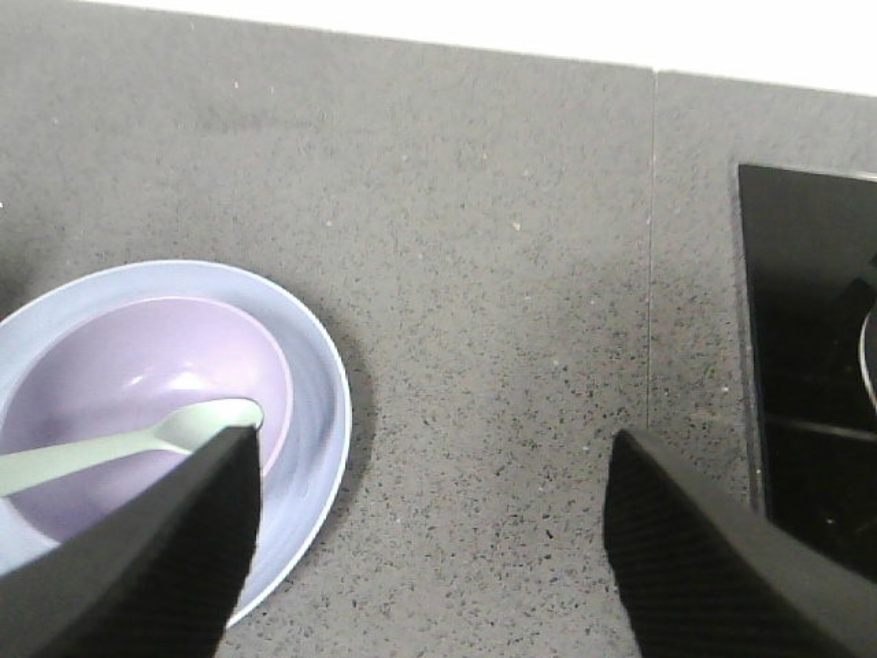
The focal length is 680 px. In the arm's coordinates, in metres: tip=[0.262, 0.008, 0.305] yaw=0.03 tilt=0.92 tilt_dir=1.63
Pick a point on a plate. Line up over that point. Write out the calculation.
Plate: pixel (299, 487)
Going straight down, the gripper lands at: (441, 635)
Offset right in the image: about -0.073 m
Offset up in the image: about 0.067 m
Image right, in the arm's axes = (cos(yaw), sin(yaw)) = (cos(0.03), sin(0.03)) = (1.000, 0.030)
Image up, in the arm's axes = (-sin(yaw), cos(yaw)) = (-0.030, 1.000)
Move = offset right * image right + offset up * image up = -0.073 * (1.000, 0.030) + 0.067 * (-0.030, 1.000) = (-0.075, 0.065) m
Target = tip + move = (0.262, 0.008) + (-0.075, 0.065) = (0.187, 0.073) m
Distance to move = sqrt((-0.075)^2 + 0.065^2) = 0.099 m
Already lined up (within 0.02 m)? 0.099 >= 0.02, so no
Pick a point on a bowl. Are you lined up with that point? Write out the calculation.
Bowl: pixel (156, 355)
Going straight down, the gripper lands at: (441, 635)
Offset right in the image: about -0.156 m
Offset up in the image: about 0.135 m
Image right, in the arm's axes = (cos(yaw), sin(yaw)) = (cos(0.03), sin(0.03)) = (1.000, 0.030)
Image up, in the arm's axes = (-sin(yaw), cos(yaw)) = (-0.030, 1.000)
Move = offset right * image right + offset up * image up = -0.156 * (1.000, 0.030) + 0.135 * (-0.030, 1.000) = (-0.160, 0.130) m
Target = tip + move = (0.262, 0.008) + (-0.160, 0.130) = (0.102, 0.138) m
Distance to move = sqrt((-0.160)^2 + 0.130^2) = 0.206 m
Lined up (within 0.02 m)? 0.206 >= 0.02, so no
